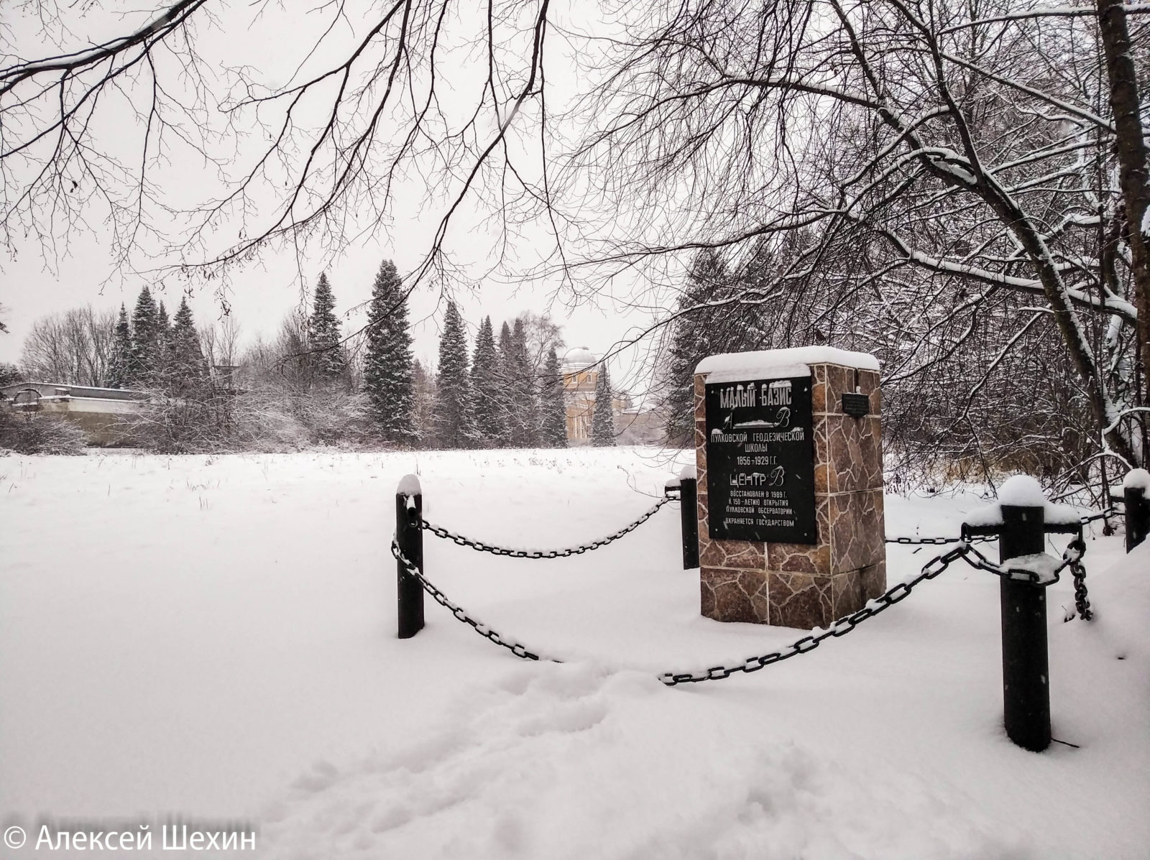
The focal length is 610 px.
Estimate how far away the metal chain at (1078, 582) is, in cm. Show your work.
Endpoints: (1078, 532), (1087, 620)
True size ≈ 38.1 cm
Size in pixels = sqrt((1087 - 1078)^2 + (620 - 532)^2) = 88 px
Depth = focal length * true size / size in pixels = 610 * 38.1 / 88 = 264.1 cm
